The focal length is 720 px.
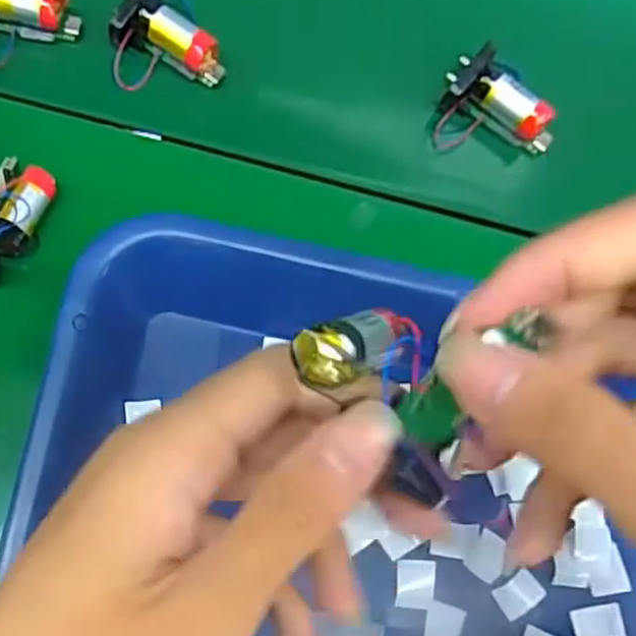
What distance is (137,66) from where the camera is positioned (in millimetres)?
351

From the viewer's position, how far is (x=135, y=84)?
13.81 inches

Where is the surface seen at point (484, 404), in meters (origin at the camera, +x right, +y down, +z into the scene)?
(0.036, 0.020, 0.164)

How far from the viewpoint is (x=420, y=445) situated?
18.2 centimetres

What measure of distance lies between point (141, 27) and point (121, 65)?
0.059 feet

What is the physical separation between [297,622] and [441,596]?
11.1cm

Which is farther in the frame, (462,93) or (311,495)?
(462,93)

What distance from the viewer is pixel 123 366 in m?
0.297

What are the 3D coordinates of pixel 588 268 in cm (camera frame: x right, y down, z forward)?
(5.4, -0.8, 16.3)

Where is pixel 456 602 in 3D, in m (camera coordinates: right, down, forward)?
(0.057, 0.118, 0.288)

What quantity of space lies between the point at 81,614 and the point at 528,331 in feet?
0.374

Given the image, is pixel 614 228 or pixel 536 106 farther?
pixel 536 106

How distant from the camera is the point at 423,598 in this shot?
28.7 cm

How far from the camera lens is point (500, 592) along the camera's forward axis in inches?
11.62

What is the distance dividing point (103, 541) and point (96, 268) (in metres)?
0.152

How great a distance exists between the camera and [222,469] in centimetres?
16.3

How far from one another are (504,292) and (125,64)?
248 millimetres

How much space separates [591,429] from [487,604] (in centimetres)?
17.1

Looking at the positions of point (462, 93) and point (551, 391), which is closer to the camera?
point (551, 391)

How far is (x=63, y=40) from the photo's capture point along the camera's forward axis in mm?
350

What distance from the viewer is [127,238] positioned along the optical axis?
284mm
